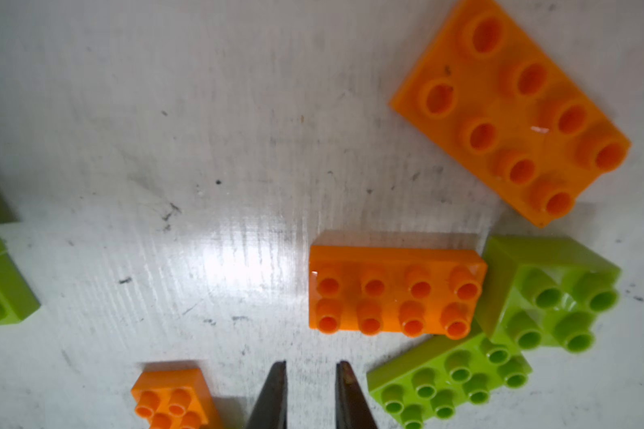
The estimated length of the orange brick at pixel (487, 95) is 6.4 cm.
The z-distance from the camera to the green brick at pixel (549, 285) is 8.4 cm.
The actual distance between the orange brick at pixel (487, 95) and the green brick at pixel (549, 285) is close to 5.7 cm.
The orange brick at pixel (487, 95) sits 7.7 cm from the camera.
